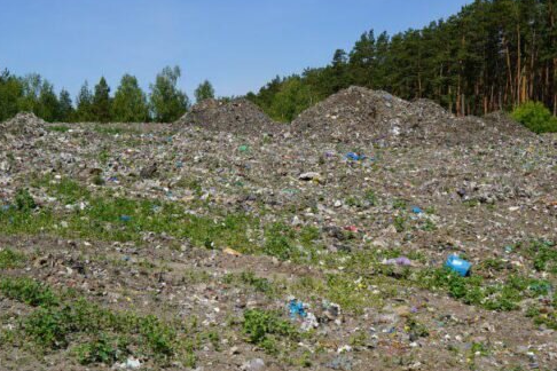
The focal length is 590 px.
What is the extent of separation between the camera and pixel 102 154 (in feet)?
41.8

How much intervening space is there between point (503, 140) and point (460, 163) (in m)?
6.71

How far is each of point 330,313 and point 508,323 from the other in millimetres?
1857

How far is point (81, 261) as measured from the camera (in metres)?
6.65

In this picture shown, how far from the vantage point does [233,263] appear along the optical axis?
7.51m

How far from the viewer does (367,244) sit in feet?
28.0

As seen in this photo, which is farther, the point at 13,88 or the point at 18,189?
the point at 13,88

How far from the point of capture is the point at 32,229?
7.89 meters

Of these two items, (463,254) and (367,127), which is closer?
(463,254)

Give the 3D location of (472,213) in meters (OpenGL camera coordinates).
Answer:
(3.17, -0.46, -9.54)

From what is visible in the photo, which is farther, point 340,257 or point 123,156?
point 123,156

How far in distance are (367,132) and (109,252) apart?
13.2 m

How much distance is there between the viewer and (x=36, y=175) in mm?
10588

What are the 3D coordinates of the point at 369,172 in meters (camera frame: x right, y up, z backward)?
(1.91, 0.28, -12.24)

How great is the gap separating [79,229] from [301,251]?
306 cm

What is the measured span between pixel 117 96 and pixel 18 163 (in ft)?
108

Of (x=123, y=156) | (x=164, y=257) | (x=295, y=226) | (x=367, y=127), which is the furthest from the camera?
(x=367, y=127)

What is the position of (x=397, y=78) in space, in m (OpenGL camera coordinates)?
(9.90, 8.94, -48.65)

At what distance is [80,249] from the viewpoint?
7.23m

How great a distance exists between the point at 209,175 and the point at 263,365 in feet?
22.3

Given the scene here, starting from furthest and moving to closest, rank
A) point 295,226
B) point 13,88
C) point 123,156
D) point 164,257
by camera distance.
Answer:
point 13,88 > point 123,156 > point 295,226 > point 164,257

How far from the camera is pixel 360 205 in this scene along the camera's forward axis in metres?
10.1

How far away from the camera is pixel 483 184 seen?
10854 millimetres
